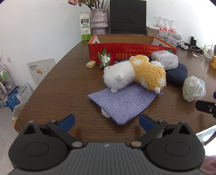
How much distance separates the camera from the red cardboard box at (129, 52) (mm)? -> 320 mm.
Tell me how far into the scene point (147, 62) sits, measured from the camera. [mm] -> 201 mm.
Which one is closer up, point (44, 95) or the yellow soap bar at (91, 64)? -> Point (44, 95).
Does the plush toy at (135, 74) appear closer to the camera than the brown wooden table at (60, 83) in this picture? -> Yes.
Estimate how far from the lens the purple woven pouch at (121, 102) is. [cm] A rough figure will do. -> 19 cm.
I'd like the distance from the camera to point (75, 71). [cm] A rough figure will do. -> 31 cm.
